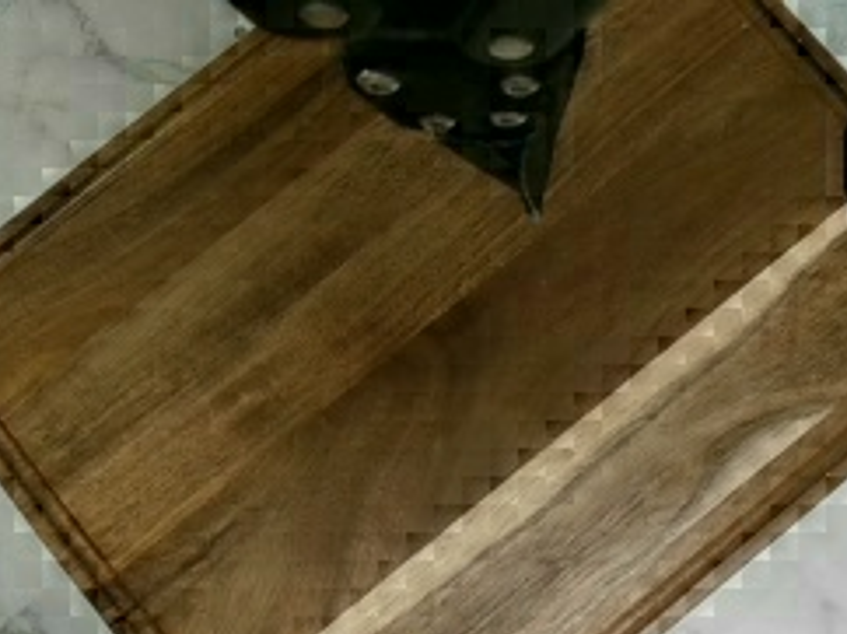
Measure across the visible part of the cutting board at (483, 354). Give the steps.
Physical span ≈ 31.4 cm
Endpoints: (232, 50), (692, 606)
Span in the image = √((692 − 232)² + (606 − 50)²) = 722 px
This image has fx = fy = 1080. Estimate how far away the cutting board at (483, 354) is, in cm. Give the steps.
Depth = focal length × physical span ÷ span in the image = 1080 × 31.4 ÷ 722 = 47.0 cm
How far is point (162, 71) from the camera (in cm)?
48.6
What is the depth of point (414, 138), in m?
0.475
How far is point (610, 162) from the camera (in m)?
0.472
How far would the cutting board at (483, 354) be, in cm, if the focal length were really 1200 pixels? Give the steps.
Depth = focal length × physical span ÷ span in the image = 1200 × 31.4 ÷ 722 = 52.2 cm
